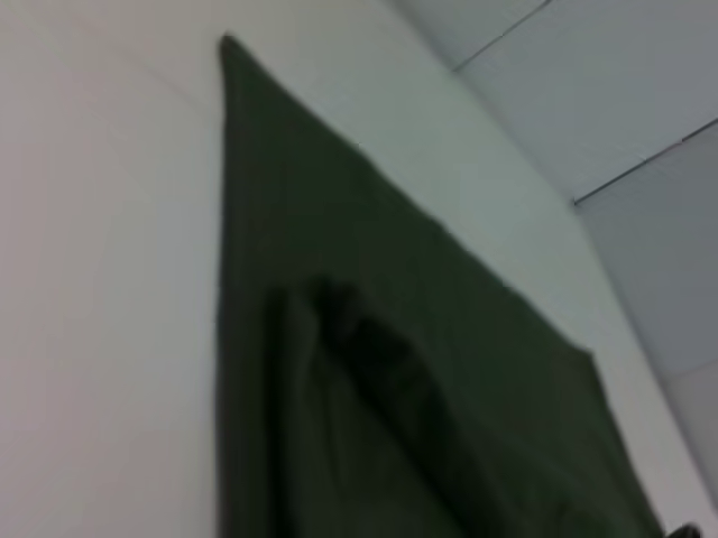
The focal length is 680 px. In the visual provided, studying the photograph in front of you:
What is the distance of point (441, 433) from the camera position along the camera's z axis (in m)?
0.336

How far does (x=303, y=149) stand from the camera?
0.437m

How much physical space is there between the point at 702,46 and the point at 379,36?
55.1cm

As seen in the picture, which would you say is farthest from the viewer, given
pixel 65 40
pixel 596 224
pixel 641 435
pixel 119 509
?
pixel 596 224

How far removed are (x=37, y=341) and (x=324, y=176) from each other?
0.261m

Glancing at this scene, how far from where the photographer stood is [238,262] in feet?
1.019

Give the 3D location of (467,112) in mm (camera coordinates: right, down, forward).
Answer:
(160, -223, 949)

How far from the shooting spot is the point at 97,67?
0.307 meters

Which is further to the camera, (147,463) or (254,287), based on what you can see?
(254,287)

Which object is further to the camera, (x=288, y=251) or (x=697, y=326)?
(x=697, y=326)

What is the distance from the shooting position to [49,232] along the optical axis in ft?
0.766

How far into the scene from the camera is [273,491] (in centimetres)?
24.5

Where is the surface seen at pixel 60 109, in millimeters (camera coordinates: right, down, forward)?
(-115, -65, 272)

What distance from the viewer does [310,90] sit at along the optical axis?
0.506 m

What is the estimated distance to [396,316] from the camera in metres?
0.418

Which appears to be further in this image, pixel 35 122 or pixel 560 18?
pixel 560 18

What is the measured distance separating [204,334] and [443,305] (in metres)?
0.257

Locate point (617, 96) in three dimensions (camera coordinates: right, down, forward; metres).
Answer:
(0.416, -0.277, 1.079)

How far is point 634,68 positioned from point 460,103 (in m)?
0.306

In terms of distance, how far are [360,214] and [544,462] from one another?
217 mm

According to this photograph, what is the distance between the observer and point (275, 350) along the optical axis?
29.3 cm

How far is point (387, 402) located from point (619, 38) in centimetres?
86.9

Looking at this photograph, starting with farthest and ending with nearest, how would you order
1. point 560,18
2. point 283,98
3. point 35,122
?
point 560,18, point 283,98, point 35,122
